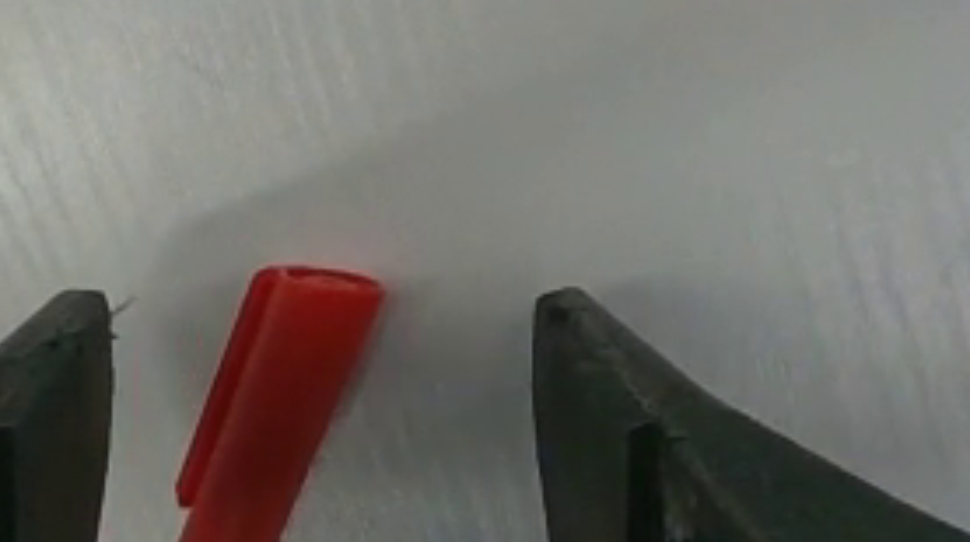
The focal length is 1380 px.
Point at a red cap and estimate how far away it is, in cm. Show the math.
Location: (302, 316)
Edges: (206, 406), (317, 449)
Span in pixels = sqrt((317 - 206)^2 + (449 - 406)^2) = 119 px
Physical span ≈ 1.4 cm
Distance from the camera = focal length * physical span / span in pixels = 1380 * 1.4 / 119 = 16.2 cm
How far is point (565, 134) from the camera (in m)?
0.152
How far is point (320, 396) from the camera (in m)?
0.154
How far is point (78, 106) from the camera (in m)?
0.159
